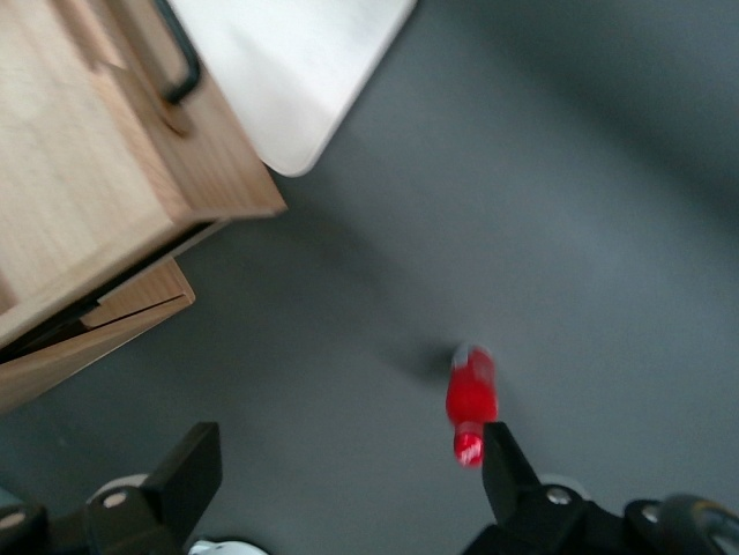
Of pixel [502, 253] and pixel [29, 465], which sits deeper in the scene? Reply in plain English.
Answer:
I think pixel [29, 465].
What's the depth of pixel [422, 61] in this frame? No need to be exact. Reply in plain English.
Answer:
About 19 inches from the camera.
Tell me the distance from the camera to pixel [566, 396]. No need to be exact. Reply in plain English.
Answer:
Approximately 21 inches.
Pixel [586, 193] — depth? No need to be exact. Reply in plain English.
Answer:
Roughly 19 inches from the viewpoint.
